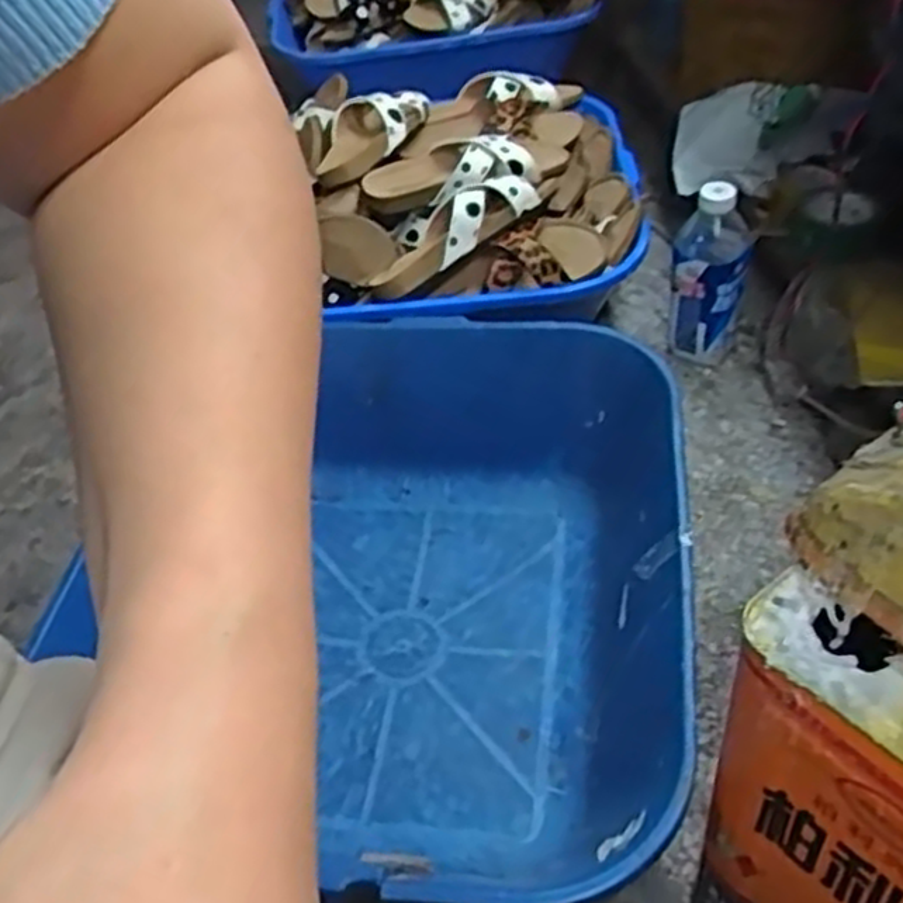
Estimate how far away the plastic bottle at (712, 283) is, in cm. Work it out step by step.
Opposite edges: (727, 181), (687, 359)
True span ≈ 22.1 cm
Apparent span = √((727 − 687)² + (359 − 181)²) = 182 px
Focal length ≈ 970 px
Depth = focal length × true span / apparent span = 970 × 22.1 / 182 = 117.8 cm
